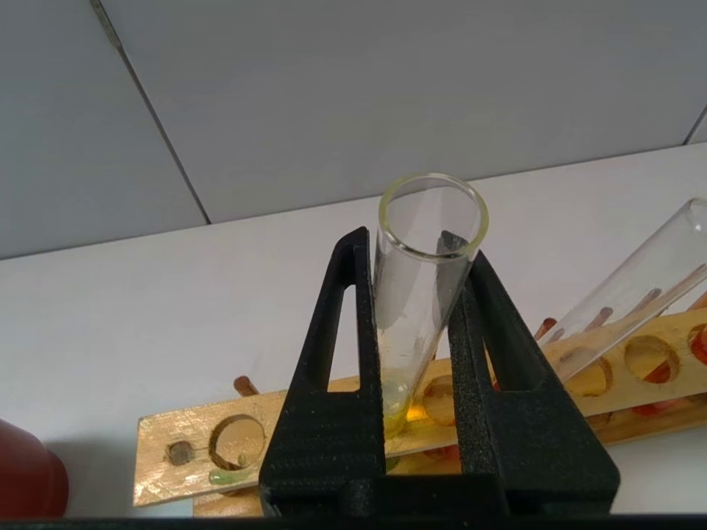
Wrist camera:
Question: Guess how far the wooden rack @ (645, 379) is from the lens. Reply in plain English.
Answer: I'd estimate 20.6 centimeters.

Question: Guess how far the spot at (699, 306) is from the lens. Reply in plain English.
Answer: I'd estimate 22.1 centimeters.

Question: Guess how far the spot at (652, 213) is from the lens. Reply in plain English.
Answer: I'd estimate 36.7 centimeters.

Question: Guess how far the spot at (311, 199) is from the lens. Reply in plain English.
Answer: I'd estimate 38.9 centimeters.

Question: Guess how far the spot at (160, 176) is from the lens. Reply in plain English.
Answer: I'd estimate 34.5 centimeters.

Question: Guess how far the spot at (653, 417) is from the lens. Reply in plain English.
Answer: I'd estimate 26.1 centimeters.

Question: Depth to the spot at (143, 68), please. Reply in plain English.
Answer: The depth is 27.8 centimeters.

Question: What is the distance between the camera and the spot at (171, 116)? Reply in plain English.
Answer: I'd estimate 30.7 centimeters.

